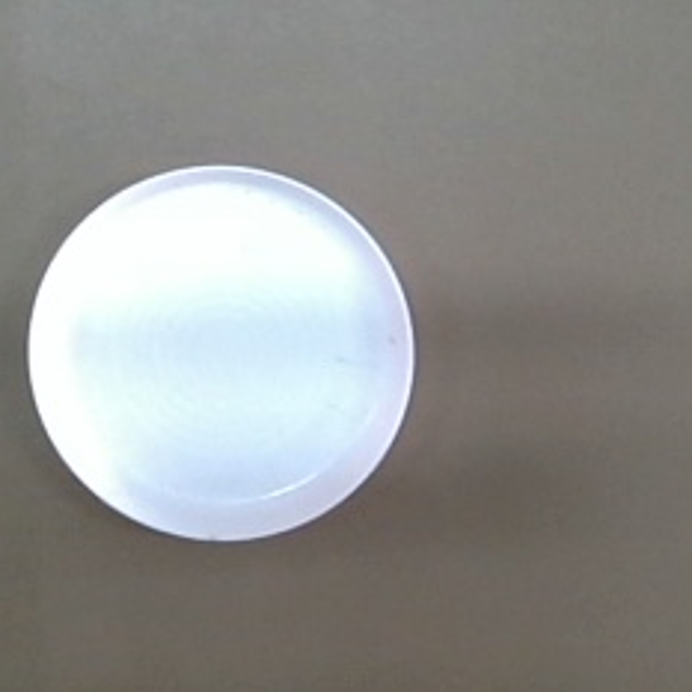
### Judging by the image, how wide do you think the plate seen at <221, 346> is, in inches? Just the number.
7.3

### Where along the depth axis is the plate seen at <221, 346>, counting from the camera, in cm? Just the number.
56.9

